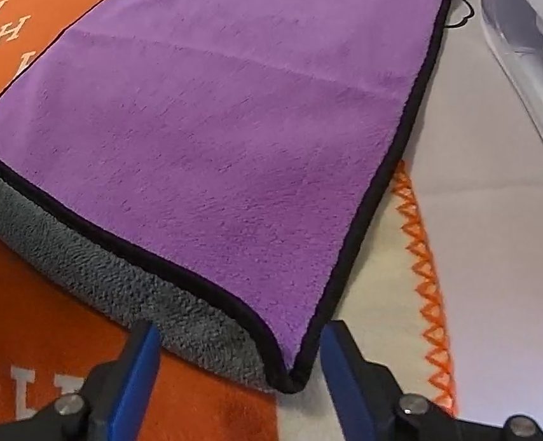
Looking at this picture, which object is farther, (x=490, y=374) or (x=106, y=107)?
(x=106, y=107)

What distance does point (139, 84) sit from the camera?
0.23m

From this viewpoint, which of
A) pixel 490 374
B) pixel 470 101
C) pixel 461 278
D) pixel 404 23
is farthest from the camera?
pixel 404 23

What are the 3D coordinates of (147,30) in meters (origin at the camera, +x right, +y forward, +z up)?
(-0.092, 0.260, 0.145)

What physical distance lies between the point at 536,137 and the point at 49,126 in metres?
0.31

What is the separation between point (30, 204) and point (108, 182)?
44mm

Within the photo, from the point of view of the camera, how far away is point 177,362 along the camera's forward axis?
0.15 m

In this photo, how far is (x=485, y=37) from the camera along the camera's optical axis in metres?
0.23

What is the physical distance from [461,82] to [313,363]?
19.6 centimetres

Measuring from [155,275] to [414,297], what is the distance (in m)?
0.11

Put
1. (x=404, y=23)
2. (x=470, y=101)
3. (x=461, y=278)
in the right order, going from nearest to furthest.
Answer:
(x=461, y=278)
(x=470, y=101)
(x=404, y=23)

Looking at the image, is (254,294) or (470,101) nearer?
(254,294)

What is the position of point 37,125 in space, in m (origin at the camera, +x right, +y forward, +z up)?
(-0.156, 0.222, 0.065)

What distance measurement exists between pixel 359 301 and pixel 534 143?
153mm

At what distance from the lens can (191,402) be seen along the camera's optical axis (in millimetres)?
144

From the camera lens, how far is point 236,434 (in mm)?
137

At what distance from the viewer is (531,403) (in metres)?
0.13

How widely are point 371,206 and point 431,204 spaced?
34mm

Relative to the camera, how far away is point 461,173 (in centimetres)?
18.8

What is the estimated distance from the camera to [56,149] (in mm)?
209

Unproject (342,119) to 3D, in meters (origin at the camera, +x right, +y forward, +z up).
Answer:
(0.038, 0.201, 0.054)

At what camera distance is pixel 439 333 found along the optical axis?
150mm

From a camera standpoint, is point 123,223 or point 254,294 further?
point 123,223
